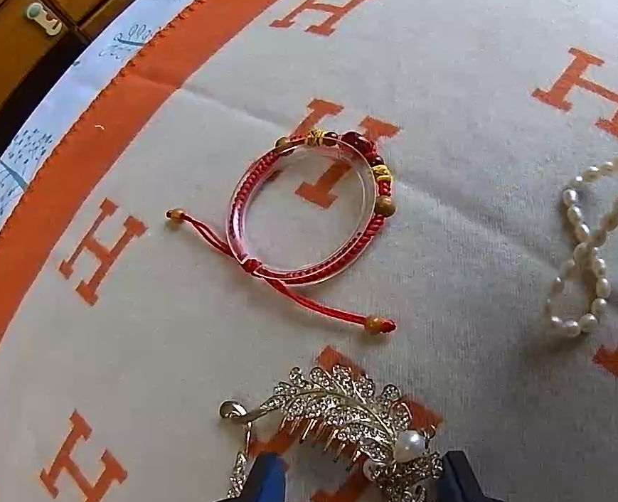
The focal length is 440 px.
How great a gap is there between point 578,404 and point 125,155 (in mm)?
235

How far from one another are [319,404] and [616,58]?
19.9 cm

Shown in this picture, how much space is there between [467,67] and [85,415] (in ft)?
0.730

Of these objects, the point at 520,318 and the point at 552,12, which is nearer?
the point at 520,318

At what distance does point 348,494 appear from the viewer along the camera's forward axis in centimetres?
11.8

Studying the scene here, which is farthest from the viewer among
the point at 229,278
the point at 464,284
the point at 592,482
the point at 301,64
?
the point at 301,64

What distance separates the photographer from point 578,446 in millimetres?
101

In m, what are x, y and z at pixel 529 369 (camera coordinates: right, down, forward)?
(0.066, 0.033, 0.115)

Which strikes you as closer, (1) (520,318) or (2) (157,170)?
(1) (520,318)

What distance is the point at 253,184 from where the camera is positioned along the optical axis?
176mm

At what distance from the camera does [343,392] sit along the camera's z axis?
13.1 cm

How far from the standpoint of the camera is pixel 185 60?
242mm

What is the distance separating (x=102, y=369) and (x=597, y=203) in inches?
8.10

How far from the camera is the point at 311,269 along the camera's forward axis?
149 mm

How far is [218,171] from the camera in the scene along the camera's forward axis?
189mm

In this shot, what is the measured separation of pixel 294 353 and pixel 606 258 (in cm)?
11.0

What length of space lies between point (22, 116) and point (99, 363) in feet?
2.661

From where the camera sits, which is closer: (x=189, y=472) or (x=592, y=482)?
(x=592, y=482)

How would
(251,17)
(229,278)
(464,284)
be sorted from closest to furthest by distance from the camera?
(464,284), (229,278), (251,17)

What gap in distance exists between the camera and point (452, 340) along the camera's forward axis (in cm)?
12.7

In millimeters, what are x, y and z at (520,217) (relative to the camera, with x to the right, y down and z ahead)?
(70, -14, 136)

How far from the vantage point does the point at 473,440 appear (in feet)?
0.369

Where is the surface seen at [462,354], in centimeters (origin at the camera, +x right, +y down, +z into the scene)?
(4.7, 3.0, 12.4)
